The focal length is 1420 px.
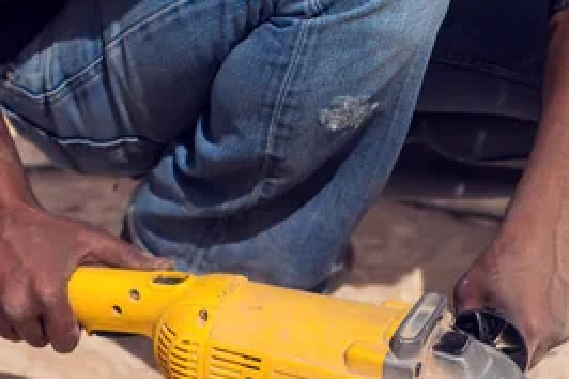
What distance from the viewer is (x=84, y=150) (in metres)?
2.25

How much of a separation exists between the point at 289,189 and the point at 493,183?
782 millimetres

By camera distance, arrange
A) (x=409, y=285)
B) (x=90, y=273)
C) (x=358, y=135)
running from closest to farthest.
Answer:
(x=90, y=273) → (x=358, y=135) → (x=409, y=285)

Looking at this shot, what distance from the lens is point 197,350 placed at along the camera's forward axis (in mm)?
1686

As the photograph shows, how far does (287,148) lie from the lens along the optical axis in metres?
2.06

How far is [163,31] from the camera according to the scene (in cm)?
202

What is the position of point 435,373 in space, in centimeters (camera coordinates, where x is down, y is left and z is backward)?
(20, -17, -157)

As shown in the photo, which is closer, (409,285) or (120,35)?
(120,35)

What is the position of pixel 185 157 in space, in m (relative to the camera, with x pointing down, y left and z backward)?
(-0.05, 0.15, -2.17)

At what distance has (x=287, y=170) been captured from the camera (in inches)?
82.8

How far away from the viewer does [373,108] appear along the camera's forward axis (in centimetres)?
207

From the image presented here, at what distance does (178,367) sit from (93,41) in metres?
0.60

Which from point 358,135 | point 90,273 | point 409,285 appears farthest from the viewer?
point 409,285

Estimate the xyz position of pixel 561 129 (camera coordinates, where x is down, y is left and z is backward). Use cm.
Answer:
(-9, -40, -206)

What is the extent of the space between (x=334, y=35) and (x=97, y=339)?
2.64 ft

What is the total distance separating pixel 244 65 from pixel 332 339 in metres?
0.54

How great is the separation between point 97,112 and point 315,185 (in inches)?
14.0

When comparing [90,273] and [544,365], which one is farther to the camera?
[544,365]

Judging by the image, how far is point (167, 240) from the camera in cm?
225

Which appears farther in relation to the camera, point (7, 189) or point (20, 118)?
point (20, 118)

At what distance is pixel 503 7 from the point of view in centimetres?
251

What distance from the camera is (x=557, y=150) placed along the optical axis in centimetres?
204

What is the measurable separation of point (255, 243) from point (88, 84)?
1.18ft
